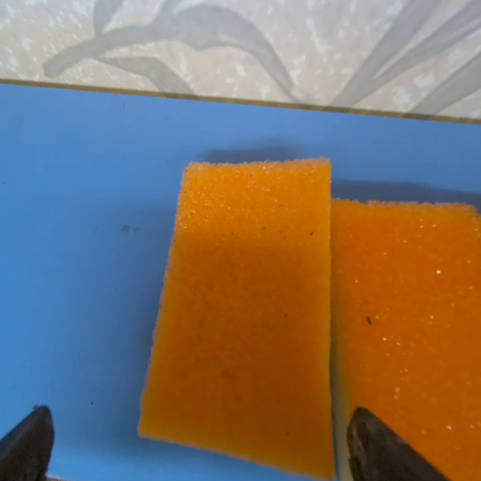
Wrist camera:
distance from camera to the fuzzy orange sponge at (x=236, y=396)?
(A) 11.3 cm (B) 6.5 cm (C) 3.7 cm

(A) 11.3 cm

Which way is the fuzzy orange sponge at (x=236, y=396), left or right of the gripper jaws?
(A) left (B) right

(B) right

